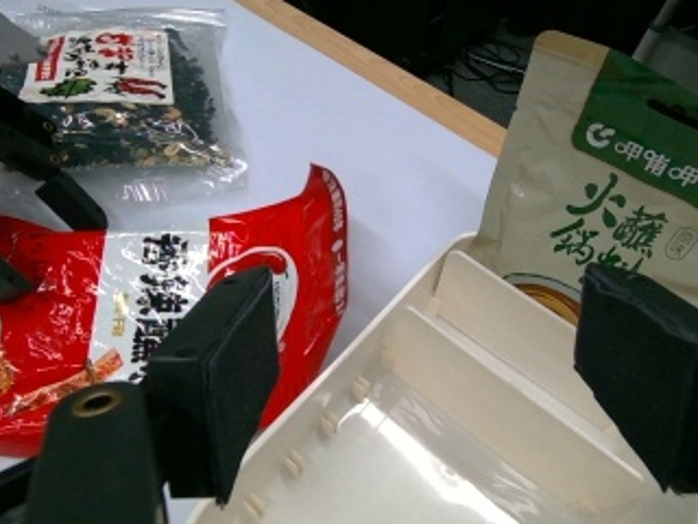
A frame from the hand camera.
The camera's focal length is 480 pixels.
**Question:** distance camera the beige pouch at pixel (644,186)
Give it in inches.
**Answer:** 7.9 in

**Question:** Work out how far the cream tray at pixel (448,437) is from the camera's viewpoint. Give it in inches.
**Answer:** 9.8 in

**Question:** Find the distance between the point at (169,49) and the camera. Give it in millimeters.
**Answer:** 429 mm

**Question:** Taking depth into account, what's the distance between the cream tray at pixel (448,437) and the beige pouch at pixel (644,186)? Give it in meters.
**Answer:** 0.157 m

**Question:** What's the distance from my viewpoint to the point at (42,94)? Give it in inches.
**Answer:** 13.9 in

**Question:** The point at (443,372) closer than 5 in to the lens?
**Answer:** no

